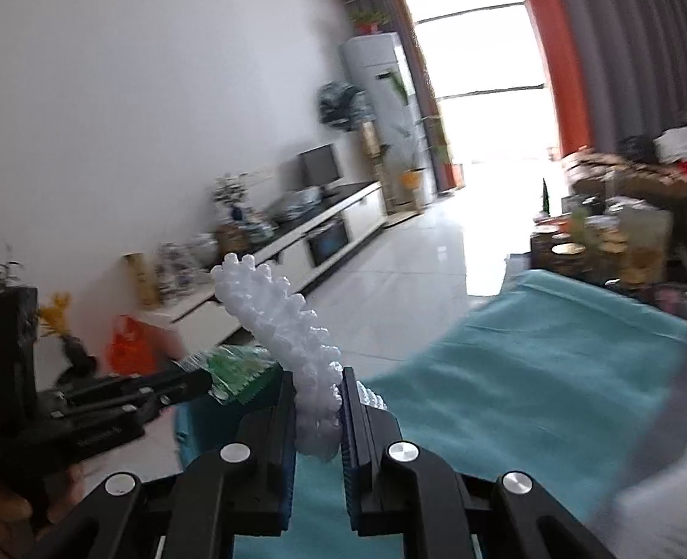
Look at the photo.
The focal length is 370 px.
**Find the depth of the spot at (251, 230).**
Roughly 214.0 centimetres

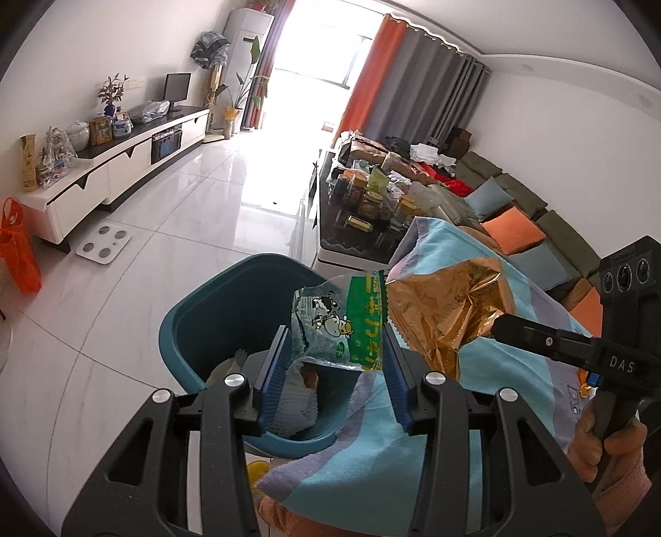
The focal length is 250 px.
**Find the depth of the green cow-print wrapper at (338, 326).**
Roughly 11.7 centimetres

